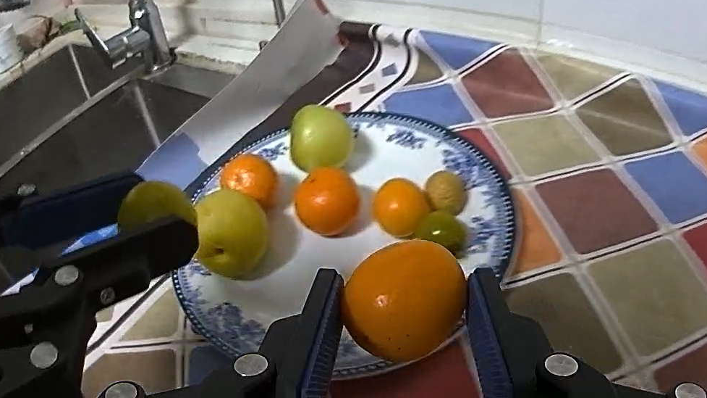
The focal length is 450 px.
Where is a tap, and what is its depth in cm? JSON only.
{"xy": [138, 39], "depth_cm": 50.9}
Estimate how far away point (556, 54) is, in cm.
36.2
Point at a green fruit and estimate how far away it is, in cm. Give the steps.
Pixel: (319, 130)
Edges: (290, 138), (353, 138)
Size in pixels = 353 − 290 = 63 px
True size ≈ 4.3 cm
Depth = focal length × true size ÷ size in pixels = 450 × 4.3 ÷ 63 = 30.7 cm
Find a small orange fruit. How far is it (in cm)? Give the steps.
Pixel: (404, 301)
Edges: (352, 336), (458, 264)
Size in pixels = √((458 − 352)² + (336 − 264)²) = 128 px
True size ≈ 3.4 cm
Depth = focal length × true size ÷ size in pixels = 450 × 3.4 ÷ 128 = 12.0 cm
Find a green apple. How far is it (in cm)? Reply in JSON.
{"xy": [231, 222], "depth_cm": 23.2}
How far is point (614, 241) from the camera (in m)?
0.257
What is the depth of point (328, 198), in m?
0.259
